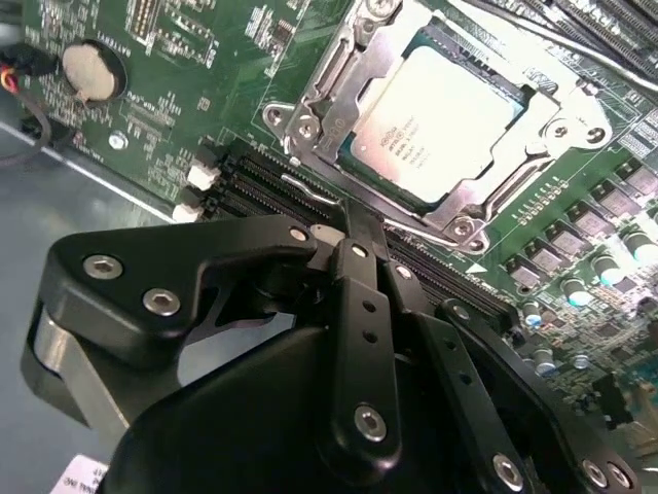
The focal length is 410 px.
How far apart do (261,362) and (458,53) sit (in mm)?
107

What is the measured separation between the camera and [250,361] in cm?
7.5

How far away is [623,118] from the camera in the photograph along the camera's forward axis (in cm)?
13.0

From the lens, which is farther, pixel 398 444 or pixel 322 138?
pixel 322 138

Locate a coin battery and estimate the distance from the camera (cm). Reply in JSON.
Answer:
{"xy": [90, 69], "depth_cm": 14.8}

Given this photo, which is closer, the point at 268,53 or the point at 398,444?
the point at 398,444

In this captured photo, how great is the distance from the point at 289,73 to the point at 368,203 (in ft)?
0.189

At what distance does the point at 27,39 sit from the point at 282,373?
16.4cm

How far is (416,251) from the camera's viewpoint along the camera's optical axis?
173 millimetres

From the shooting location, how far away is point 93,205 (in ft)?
0.541

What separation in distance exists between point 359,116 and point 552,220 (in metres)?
0.085

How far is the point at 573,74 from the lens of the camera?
0.410 feet

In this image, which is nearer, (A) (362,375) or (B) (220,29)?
(A) (362,375)

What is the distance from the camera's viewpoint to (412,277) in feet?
0.433

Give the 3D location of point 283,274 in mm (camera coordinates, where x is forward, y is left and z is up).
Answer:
(109, 12, -8)

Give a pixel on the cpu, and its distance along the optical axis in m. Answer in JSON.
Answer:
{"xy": [436, 118], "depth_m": 0.134}

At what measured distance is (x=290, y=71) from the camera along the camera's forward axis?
142 millimetres

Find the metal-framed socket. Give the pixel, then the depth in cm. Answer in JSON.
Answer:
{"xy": [308, 114], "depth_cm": 14.4}

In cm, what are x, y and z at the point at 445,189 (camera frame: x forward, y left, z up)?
(14.9, -4.3, 2.0)

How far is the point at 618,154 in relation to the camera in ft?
0.451
